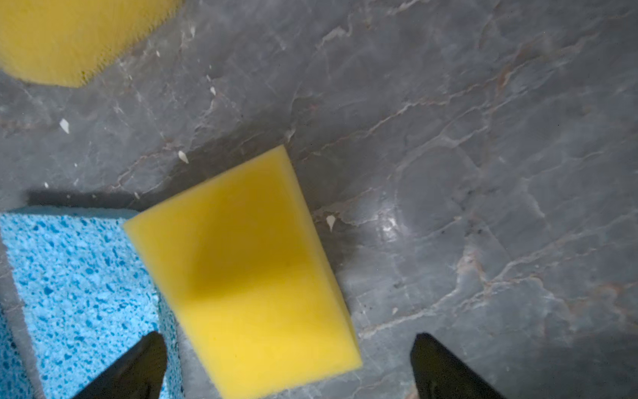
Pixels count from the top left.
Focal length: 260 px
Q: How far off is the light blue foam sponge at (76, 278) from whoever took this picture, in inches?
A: 5 in
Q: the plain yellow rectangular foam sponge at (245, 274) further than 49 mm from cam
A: yes
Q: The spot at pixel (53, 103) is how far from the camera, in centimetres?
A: 11 cm
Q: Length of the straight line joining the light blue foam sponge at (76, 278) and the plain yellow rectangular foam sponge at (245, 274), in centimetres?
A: 10 cm
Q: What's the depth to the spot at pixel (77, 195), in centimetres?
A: 12 cm
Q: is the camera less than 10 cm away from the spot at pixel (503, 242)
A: no
